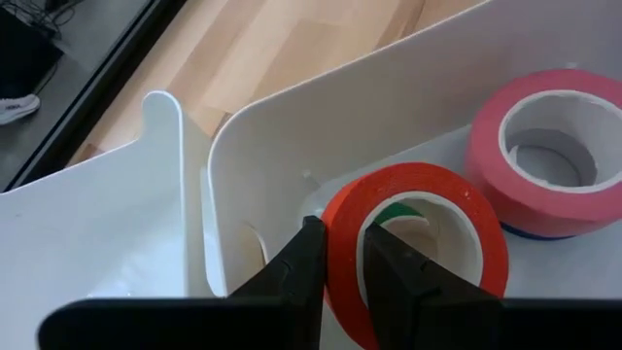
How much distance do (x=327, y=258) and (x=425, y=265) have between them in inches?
1.18

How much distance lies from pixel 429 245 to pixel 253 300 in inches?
4.24

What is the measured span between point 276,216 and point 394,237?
9.0cm

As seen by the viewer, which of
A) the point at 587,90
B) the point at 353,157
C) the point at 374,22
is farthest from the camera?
the point at 374,22

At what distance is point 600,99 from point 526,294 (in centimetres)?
9.1

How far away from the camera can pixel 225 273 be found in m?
0.121

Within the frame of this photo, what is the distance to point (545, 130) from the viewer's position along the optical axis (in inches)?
5.61

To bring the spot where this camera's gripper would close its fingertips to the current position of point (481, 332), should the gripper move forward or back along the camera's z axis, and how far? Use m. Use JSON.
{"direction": "back", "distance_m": 0.070}

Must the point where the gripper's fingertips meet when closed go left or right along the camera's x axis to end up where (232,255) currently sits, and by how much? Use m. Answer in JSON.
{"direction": "left", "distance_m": 0.043}

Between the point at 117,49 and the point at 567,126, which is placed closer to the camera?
the point at 567,126

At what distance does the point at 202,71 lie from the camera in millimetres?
280

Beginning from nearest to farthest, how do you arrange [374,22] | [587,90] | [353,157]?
[587,90]
[353,157]
[374,22]

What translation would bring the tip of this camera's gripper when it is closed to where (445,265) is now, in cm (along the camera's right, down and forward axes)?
(4.2, 1.5, 1.3)

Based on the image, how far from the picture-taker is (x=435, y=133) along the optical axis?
0.179 metres

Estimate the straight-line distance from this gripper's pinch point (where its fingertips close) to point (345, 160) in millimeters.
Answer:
76

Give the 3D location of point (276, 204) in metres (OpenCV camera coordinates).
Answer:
(-0.020, 0.014, 0.169)

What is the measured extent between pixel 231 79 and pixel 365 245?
219mm

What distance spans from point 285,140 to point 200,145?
4.7 centimetres

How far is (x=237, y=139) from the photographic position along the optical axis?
137 millimetres

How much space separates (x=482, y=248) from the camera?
107mm

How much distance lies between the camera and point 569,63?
15.6cm

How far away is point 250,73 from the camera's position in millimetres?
262

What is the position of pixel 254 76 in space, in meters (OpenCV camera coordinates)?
(-0.049, -0.084, 0.259)

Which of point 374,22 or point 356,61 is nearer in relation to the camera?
point 356,61

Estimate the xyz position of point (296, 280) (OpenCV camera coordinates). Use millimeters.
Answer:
(-3, 21, 65)

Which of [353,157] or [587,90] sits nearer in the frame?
[587,90]

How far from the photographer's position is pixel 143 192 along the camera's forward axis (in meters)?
0.209
